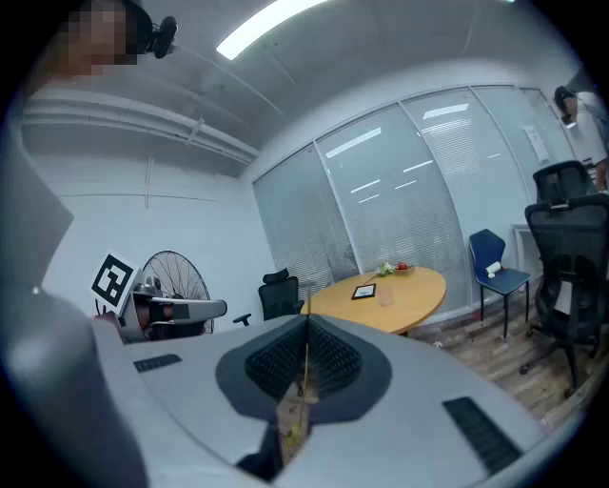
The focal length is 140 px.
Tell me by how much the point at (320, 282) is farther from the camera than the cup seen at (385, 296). It's 1.03 m deeper.
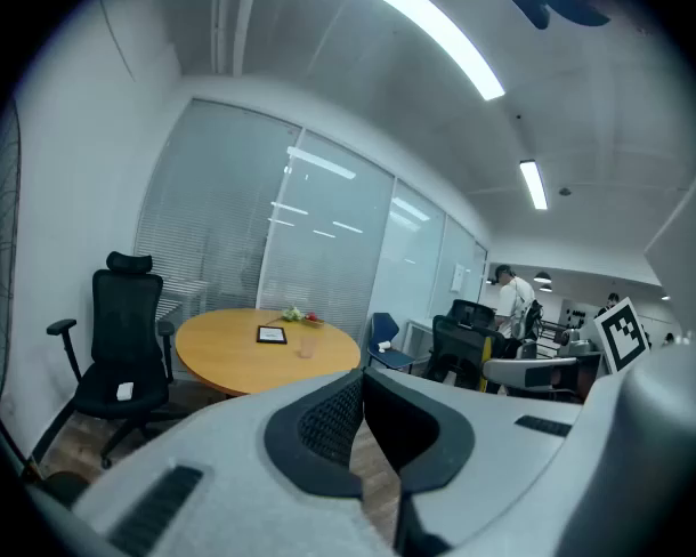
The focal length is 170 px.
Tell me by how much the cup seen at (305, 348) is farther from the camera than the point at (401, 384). It's 0.65 m deeper.
